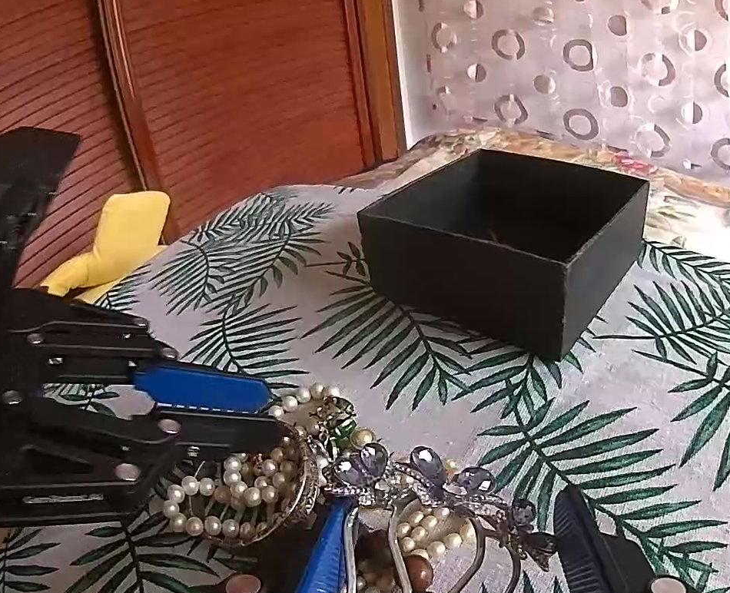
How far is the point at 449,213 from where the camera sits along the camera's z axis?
32.0 cm

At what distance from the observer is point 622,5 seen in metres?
1.43

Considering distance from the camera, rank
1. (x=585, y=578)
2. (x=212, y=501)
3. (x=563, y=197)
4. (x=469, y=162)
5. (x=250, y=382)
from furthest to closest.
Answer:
(x=469, y=162), (x=563, y=197), (x=250, y=382), (x=212, y=501), (x=585, y=578)

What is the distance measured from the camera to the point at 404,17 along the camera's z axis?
6.724 ft

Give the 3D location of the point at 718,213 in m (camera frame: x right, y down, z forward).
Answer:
(0.828, -0.241, 0.899)

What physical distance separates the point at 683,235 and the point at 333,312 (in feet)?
2.92

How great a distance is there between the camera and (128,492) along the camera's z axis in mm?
125

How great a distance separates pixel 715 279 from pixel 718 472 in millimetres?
160

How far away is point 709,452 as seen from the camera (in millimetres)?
150

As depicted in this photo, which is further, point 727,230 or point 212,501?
point 727,230

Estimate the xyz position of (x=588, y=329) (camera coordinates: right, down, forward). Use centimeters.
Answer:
(11.8, 1.5, 23.0)

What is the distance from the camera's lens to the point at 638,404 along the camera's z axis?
18.1cm

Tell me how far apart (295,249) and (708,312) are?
298 millimetres

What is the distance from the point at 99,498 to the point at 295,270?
243mm

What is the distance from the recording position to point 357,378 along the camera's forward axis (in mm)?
236

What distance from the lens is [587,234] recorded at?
0.929 ft

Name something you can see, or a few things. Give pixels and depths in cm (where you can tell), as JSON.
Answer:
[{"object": "wooden wardrobe", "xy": [151, 15]}, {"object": "open black box", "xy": [505, 246]}, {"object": "yellow cloth", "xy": [113, 238], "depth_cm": 62.3}]

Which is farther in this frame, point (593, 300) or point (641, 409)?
point (593, 300)
